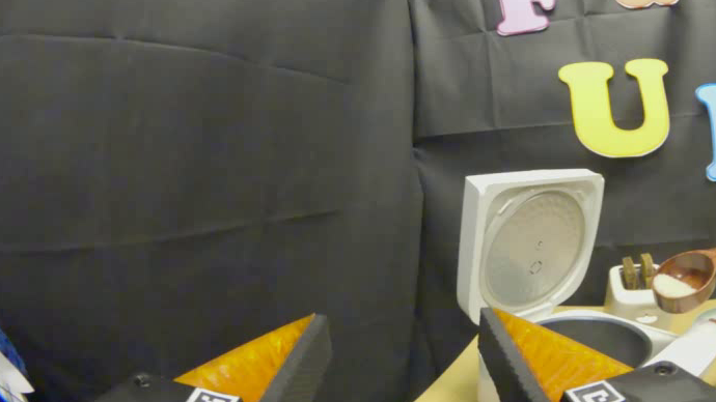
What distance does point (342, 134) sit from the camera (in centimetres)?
94.4

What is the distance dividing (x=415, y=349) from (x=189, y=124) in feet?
3.740

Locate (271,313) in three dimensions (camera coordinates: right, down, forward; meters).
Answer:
(-0.217, 0.317, 0.757)

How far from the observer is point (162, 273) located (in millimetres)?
563

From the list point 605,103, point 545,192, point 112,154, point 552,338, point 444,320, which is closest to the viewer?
point 552,338

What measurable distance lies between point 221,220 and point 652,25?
1359 millimetres

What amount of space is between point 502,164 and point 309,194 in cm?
60.2

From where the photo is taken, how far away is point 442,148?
111.2 cm

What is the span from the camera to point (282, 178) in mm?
794

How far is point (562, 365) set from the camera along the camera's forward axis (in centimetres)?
8.8

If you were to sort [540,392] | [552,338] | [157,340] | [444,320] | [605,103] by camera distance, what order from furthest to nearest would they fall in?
[444,320], [605,103], [157,340], [552,338], [540,392]

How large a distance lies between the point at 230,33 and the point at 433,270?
104.6 centimetres

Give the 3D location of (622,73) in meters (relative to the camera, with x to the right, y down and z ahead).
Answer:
(0.777, -0.415, 0.676)

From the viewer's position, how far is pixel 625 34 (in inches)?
25.30

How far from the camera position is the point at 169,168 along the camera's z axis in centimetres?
57.3

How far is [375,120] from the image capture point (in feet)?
3.454

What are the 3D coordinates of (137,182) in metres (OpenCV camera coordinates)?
(-0.416, -0.026, 0.523)

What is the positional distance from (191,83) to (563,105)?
1003 millimetres

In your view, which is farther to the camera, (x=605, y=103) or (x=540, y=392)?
(x=605, y=103)

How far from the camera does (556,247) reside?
462 mm

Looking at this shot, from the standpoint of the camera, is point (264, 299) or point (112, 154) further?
point (264, 299)

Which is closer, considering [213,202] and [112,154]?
[112,154]

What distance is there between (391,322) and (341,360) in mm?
248
